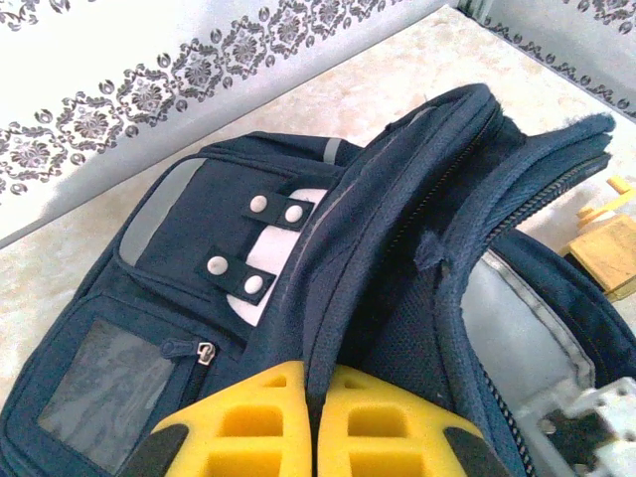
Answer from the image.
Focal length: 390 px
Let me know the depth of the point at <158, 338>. roughly 27.8 cm
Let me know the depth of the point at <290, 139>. roughly 35.2 cm
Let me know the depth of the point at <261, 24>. roughly 41.7 cm
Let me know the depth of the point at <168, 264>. roughly 29.6 cm
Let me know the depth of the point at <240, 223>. roughly 30.5 cm
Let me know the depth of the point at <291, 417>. roughly 6.7 cm
